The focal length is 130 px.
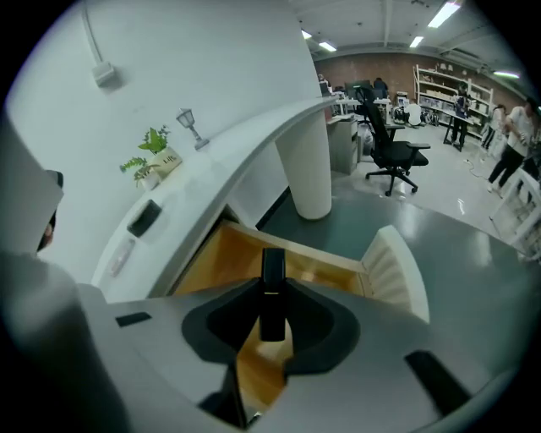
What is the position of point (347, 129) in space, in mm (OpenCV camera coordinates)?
(834, -985, 1153)

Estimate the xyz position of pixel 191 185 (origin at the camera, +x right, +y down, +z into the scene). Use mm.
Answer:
(-103, -40, 143)

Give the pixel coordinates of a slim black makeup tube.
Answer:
(272,269)

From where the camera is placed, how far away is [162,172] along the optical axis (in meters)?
0.329

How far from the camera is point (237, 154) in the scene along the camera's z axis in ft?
0.509

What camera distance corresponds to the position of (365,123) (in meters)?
2.460

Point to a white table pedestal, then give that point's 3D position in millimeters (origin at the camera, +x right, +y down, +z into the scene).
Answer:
(309, 169), at (193, -248, 629)

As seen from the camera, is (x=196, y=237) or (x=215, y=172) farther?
(x=215, y=172)

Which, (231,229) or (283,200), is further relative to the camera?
(283,200)

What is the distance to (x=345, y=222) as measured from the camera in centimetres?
83.8

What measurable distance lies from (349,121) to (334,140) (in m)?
0.296

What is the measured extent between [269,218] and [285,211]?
0.153 metres

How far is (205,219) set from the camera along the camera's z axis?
3.46 inches

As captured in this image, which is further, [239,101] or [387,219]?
[387,219]

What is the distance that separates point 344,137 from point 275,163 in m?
1.022

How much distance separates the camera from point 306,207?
84.9cm

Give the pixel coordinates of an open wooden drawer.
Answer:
[211,261]

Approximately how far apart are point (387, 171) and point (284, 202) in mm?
1330

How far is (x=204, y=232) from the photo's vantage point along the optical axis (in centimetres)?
8.8

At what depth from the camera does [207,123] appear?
1.734 feet

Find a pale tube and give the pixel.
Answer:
[121,254]
